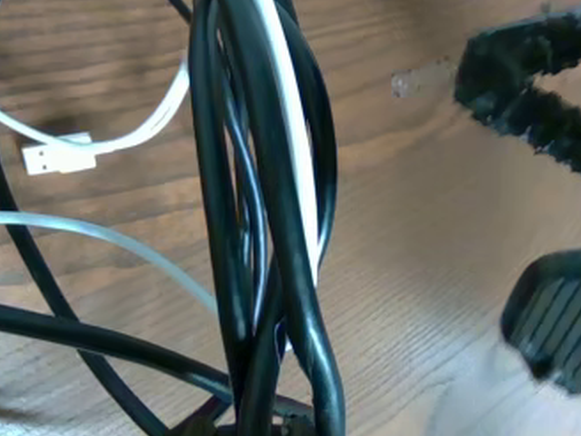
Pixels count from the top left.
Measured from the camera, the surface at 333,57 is 34.2 cm away.
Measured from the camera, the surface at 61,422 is 23.1 cm away.
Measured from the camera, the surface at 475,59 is 12.6 cm away.
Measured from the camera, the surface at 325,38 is 33.7 cm away.
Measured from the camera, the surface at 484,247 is 46.7 cm away.
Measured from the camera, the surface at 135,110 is 25.4 cm away.
